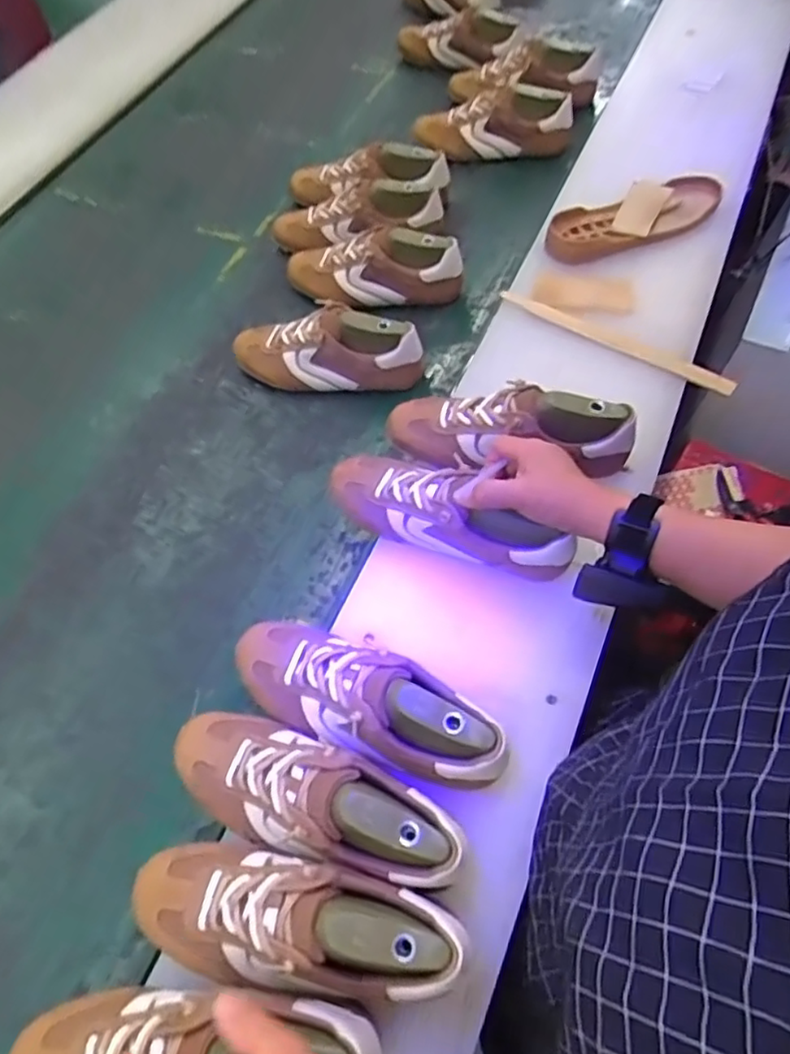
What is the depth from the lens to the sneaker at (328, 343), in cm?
84.6
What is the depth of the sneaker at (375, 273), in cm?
91.5
